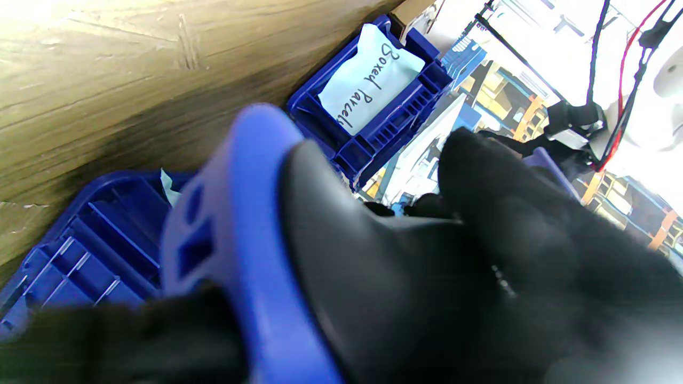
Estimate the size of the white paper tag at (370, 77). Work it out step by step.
True size ≈ 12.8 cm
Opposite edges: (337, 122), (393, 46)
Size in pixels = √((393 - 337)² + (122 - 46)²) = 94 px
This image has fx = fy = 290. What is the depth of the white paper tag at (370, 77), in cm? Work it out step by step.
Distance = focal length × true size / size in pixels = 290 × 12.8 / 94 = 39.5 cm
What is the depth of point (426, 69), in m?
0.391
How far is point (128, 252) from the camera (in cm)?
21.0
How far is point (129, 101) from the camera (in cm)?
22.0
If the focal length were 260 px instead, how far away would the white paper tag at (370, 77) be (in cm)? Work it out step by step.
Distance = focal length × true size / size in pixels = 260 × 12.8 / 94 = 35.4 cm
